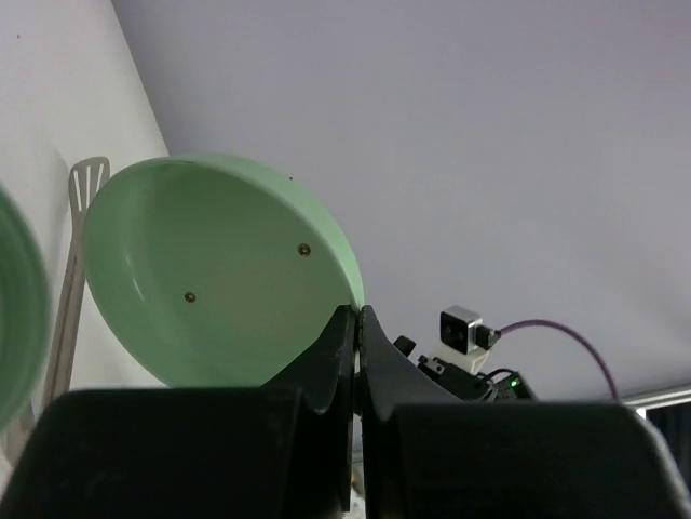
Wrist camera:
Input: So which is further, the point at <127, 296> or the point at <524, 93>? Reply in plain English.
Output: Between the point at <127, 296> and the point at <524, 93>, the object deeper in the scene is the point at <524, 93>.
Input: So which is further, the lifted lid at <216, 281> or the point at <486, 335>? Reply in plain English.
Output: Between the lifted lid at <216, 281> and the point at <486, 335>, the object deeper in the scene is the point at <486, 335>.
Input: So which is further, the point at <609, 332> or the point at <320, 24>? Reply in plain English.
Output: Between the point at <609, 332> and the point at <320, 24>, the object deeper in the scene is the point at <609, 332>.
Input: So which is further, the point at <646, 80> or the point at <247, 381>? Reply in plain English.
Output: Between the point at <646, 80> and the point at <247, 381>, the object deeper in the scene is the point at <646, 80>.
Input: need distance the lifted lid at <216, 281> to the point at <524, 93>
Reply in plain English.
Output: As the crow flies, the lifted lid at <216, 281> to the point at <524, 93> is 62.6 cm.
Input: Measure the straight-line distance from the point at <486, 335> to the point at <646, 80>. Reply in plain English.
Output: The estimated distance from the point at <646, 80> to the point at <486, 335> is 50.1 cm.
